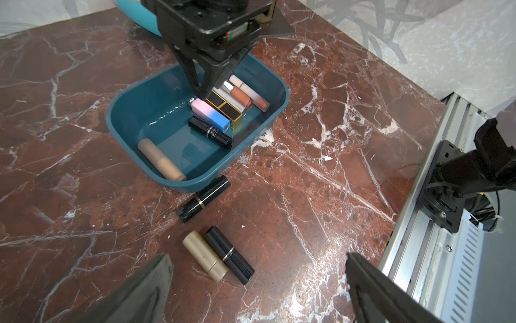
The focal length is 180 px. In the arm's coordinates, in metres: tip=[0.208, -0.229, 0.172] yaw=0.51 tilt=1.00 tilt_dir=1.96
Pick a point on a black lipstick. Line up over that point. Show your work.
Black lipstick: pixel (229, 255)
Where the gripper would land: (234, 266)
Offset right in the picture ≈ -0.007 m
Offset up in the picture ≈ 0.012 m
Picture right, in the arm's axes = (cos(yaw), sin(yaw)) = (cos(0.51), sin(0.51)) = (0.873, 0.488)
Picture up, in the arm's axes = (-sin(yaw), cos(yaw)) = (-0.488, 0.873)
Move = offset right · picture right + offset up · picture up = -0.007 · (0.873, 0.488) + 0.012 · (-0.488, 0.873) = (-0.012, 0.007) m
New position = tip + move = (0.208, -0.229) + (-0.012, 0.007) = (0.196, -0.222) m
Length of the move = √((-0.012)² + 0.007²) = 0.014 m
Lined up to begin with (within 0.02 m)? 0.014 < 0.02, so yes
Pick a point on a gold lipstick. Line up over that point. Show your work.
Gold lipstick: pixel (205, 259)
Where the gripper would land: (234, 266)
Offset right in the picture ≈ -0.035 m
Offset up in the picture ≈ 0.008 m
Picture right, in the arm's axes = (cos(yaw), sin(yaw)) = (cos(0.51), sin(0.51)) = (0.873, 0.488)
Picture up, in the arm's axes = (-sin(yaw), cos(yaw)) = (-0.488, 0.873)
Move = offset right · picture right + offset up · picture up = -0.035 · (0.873, 0.488) + 0.008 · (-0.488, 0.873) = (-0.034, -0.010) m
New position = tip + move = (0.208, -0.229) + (-0.034, -0.010) = (0.174, -0.239) m
Length of the move = √((-0.034)² + (-0.010)²) = 0.035 m
Lined up to begin with (within 0.02 m)? 0.035 ≥ 0.02, so no
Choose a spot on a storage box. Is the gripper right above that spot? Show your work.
Storage box: pixel (156, 122)
Where the gripper would land: (234, 266)
Offset right in the picture ≈ -0.141 m
Offset up in the picture ≈ 0.196 m
Picture right, in the arm's axes = (cos(yaw), sin(yaw)) = (cos(0.51), sin(0.51)) = (0.873, 0.488)
Picture up, in the arm's axes = (-sin(yaw), cos(yaw)) = (-0.488, 0.873)
Move = offset right · picture right + offset up · picture up = -0.141 · (0.873, 0.488) + 0.196 · (-0.488, 0.873) = (-0.219, 0.102) m
New position = tip + move = (0.208, -0.229) + (-0.219, 0.102) = (-0.011, -0.127) m
Length of the move = √((-0.219)² + 0.102²) = 0.242 m
Lined up (within 0.02 m)? 0.242 ≥ 0.02, so no
